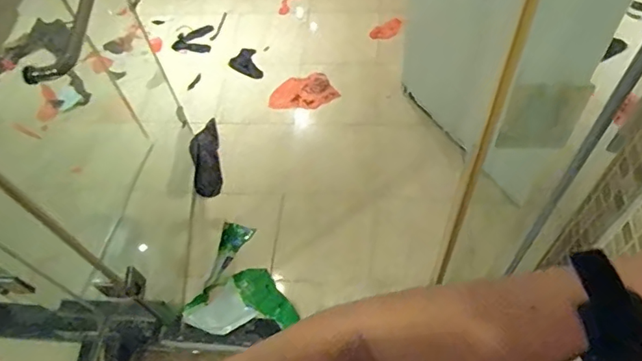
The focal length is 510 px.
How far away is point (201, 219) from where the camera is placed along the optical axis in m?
1.648

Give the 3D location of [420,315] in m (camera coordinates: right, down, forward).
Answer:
(0.064, 0.087, 0.330)

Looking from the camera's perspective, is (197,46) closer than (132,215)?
No

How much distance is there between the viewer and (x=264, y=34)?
212.6 centimetres

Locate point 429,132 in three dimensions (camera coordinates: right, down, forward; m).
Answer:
(0.392, -0.174, 1.839)

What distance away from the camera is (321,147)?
5.855 feet

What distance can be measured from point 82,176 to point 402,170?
110.3cm

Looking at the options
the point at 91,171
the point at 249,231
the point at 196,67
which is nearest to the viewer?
the point at 249,231

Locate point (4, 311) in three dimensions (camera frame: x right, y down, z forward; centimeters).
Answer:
(-97.3, 40.3, 157.3)

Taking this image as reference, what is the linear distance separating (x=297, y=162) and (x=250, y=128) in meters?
0.248

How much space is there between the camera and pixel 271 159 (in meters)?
1.772

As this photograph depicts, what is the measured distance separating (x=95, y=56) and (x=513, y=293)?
2130mm

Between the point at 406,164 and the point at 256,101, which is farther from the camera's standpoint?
the point at 256,101

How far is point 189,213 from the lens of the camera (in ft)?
5.662

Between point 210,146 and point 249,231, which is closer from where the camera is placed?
point 249,231

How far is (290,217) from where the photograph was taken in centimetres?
162.9

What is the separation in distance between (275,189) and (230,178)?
0.182 m

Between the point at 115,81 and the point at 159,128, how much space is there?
336mm

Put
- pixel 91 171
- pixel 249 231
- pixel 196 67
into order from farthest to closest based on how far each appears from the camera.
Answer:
pixel 196 67
pixel 91 171
pixel 249 231

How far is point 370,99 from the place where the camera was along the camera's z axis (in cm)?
188.2

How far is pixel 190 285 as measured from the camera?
156.6 centimetres

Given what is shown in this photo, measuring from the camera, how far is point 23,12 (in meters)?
2.111

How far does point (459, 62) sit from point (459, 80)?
0.203 feet
